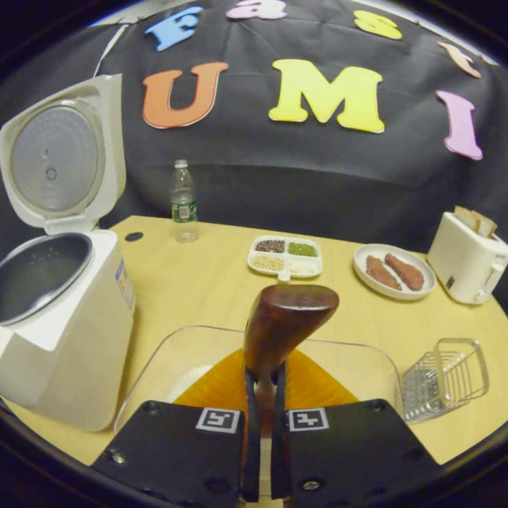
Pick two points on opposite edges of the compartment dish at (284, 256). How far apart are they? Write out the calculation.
True size ≈ 15.8 cm
Opposite edges: (248, 254), (323, 263)
Size in the image = √((323 - 248)² + (263 - 254)²) = 76 px
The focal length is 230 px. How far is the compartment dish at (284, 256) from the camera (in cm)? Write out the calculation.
Depth = focal length × true size / size in the image = 230 × 15.8 / 76 = 47.8 cm
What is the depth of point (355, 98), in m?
0.47
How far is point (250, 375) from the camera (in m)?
0.10
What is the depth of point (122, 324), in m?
0.22
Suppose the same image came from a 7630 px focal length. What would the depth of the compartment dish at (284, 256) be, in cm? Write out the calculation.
Depth = focal length × true size / size in the image = 7630 × 15.8 / 76 = 1586.2 cm
